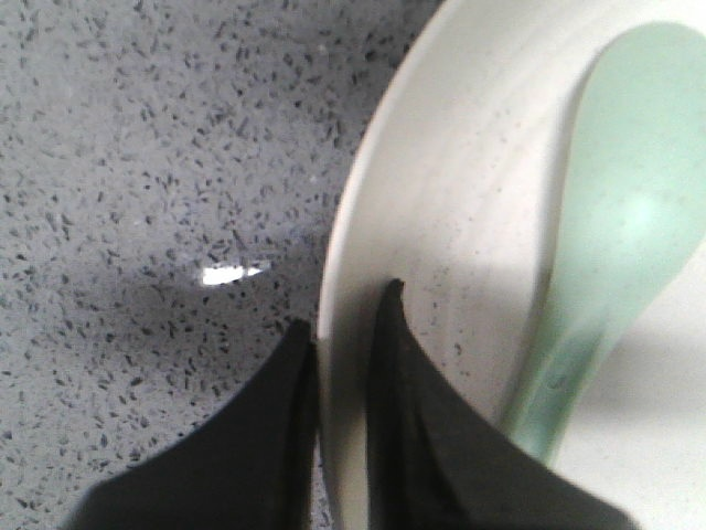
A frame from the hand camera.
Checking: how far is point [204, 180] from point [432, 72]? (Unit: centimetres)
6.1 centimetres
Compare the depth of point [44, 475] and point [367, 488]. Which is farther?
Point [44, 475]
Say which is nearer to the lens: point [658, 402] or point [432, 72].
Point [432, 72]
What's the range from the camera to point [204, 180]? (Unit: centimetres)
13.6 centimetres
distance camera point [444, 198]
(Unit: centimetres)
13.4 centimetres
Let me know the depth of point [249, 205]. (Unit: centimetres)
13.6 centimetres
